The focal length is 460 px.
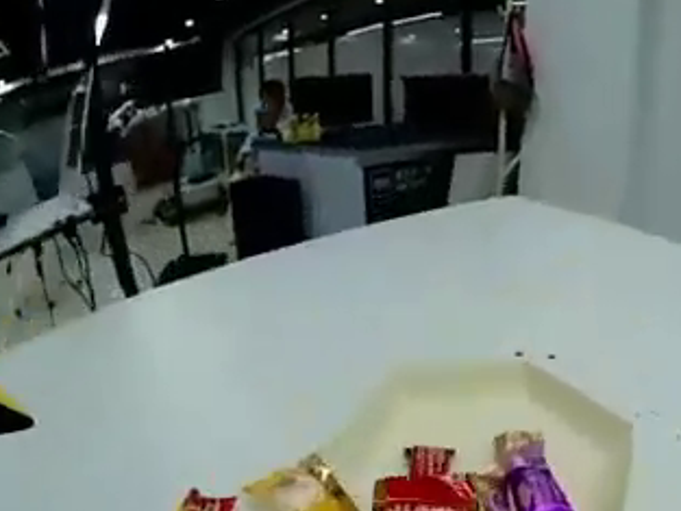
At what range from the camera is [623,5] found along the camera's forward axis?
181.3cm

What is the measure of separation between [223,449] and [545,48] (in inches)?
103.67

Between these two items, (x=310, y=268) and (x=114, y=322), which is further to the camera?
(x=310, y=268)

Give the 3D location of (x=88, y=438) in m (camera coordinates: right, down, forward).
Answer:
(-0.246, 0.155, 0.363)

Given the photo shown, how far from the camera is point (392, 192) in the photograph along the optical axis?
7.783ft

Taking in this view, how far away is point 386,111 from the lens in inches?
172.86

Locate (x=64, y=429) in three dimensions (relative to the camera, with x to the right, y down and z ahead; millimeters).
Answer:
(-285, 154, 377)

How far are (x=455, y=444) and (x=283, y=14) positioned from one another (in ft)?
19.236

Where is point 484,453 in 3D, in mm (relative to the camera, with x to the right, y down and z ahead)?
(104, 144, 301)

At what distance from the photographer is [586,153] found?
221.3 cm

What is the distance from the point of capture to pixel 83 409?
40.7cm

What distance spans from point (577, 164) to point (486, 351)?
7.375 ft

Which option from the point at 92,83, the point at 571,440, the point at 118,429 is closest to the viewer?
the point at 571,440

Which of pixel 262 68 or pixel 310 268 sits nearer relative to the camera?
pixel 310 268

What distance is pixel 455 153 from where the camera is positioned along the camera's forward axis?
97.40 inches

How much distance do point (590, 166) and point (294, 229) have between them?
1724mm

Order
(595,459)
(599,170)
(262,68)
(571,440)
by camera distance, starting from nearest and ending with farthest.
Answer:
(595,459), (571,440), (599,170), (262,68)

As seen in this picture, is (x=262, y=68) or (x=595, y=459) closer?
(x=595, y=459)

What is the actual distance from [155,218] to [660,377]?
465.0 centimetres

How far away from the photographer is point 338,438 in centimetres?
30.2

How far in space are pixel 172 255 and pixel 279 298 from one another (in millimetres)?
3111

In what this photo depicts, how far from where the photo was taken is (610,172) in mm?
2127

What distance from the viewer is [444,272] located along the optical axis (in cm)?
64.7
